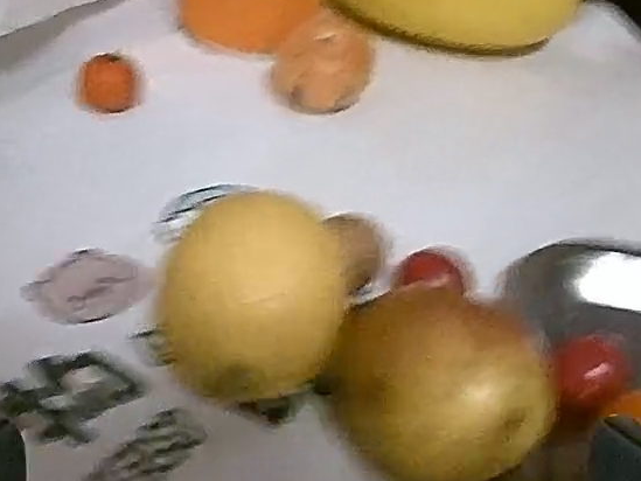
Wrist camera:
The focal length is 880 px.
> To close the gap between the tan round fruit seen at (253, 285) and the red cherry tomato seen at (591, 364) by moving only the tan round fruit seen at (253, 285), which way should the arm slide it in the image, left or right?
right
> If the box drawn around the red cherry tomato seen at (591, 364) is expanded until it covers the tan round fruit seen at (253, 285) too, which vertical edge of the box stays where it was, the right or left one?
right
